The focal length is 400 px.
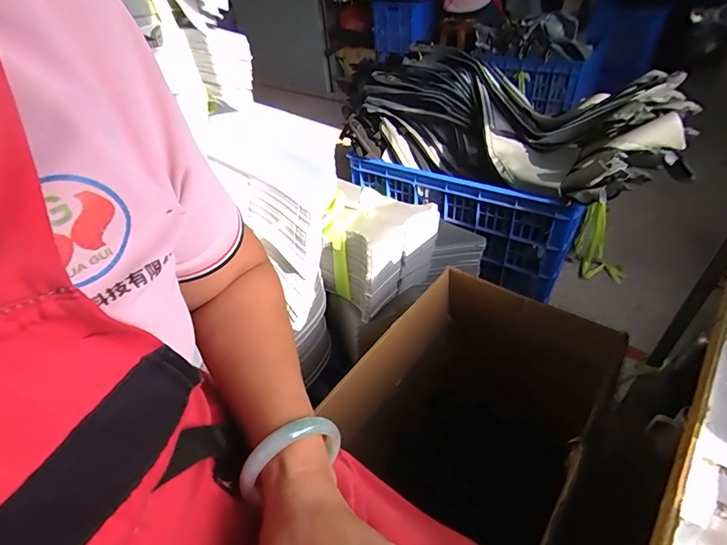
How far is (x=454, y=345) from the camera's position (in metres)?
0.990

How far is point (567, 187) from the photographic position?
1191 millimetres

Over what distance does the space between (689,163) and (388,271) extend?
42.14 inches

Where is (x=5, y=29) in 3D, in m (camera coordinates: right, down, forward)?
(-0.128, -0.087, 0.142)

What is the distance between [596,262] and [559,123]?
58.6 centimetres

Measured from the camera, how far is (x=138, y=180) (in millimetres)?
171

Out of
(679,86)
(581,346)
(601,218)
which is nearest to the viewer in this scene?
(581,346)

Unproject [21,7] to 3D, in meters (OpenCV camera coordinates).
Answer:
(-0.128, -0.099, 0.148)

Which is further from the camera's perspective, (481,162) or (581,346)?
(481,162)

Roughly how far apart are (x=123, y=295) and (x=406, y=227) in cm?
78.9

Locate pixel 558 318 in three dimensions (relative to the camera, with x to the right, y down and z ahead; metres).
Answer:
(0.362, 0.086, 0.735)

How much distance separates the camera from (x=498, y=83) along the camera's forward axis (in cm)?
142.0

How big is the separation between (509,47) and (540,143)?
108.7 cm

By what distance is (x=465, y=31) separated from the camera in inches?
88.78

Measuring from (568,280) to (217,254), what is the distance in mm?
1639

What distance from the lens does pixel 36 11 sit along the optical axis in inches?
6.02

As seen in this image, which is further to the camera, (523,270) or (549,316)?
(523,270)

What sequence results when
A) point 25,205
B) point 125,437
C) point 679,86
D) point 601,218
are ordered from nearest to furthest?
point 25,205, point 125,437, point 679,86, point 601,218

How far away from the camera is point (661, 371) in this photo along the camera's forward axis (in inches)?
36.29

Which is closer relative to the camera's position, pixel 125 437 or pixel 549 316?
pixel 125 437

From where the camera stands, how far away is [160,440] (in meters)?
0.186

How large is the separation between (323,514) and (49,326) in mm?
156

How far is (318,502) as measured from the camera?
21.4cm
